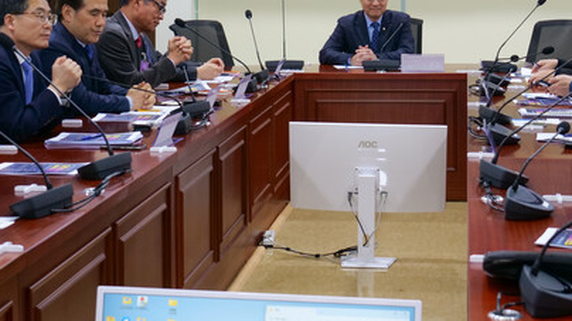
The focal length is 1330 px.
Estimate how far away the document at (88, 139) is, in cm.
456.4
